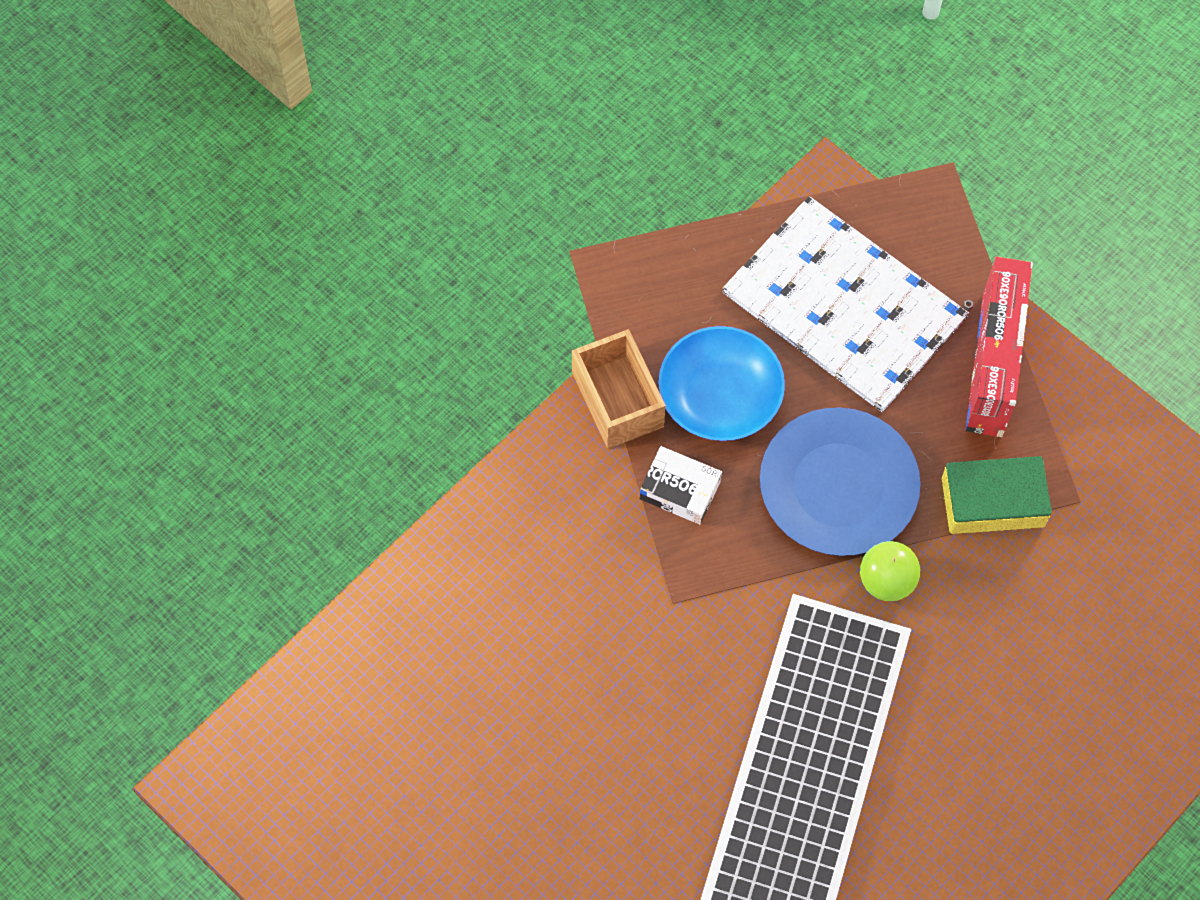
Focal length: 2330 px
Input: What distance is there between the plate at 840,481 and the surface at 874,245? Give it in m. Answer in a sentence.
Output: The direct distance between the plate at 840,481 and the surface at 874,245 works out to 0.29 meters.
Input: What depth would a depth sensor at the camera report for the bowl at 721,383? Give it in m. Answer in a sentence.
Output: The bowl at 721,383 has a depth from the camera of 2.59 meters.
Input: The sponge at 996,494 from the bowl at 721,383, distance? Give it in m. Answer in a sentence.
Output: The Euclidean distance from the sponge at 996,494 to the bowl at 721,383 measures 0.33 meters.
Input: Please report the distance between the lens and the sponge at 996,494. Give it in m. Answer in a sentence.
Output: The picture puts the sponge at 996,494 at a depth of 2.50 meters.
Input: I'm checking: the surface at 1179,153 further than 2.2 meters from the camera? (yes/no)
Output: yes
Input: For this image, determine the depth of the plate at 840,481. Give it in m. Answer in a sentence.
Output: In this image, the depth of the plate at 840,481 is roughly 2.55 meters.
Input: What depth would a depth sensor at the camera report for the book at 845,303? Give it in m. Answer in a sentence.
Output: The distance from the camera to the book at 845,303 comes out to 2.63 meters.
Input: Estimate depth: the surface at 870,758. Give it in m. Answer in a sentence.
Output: The z-distance from the camera to the surface at 870,758 is 2.41 meters.
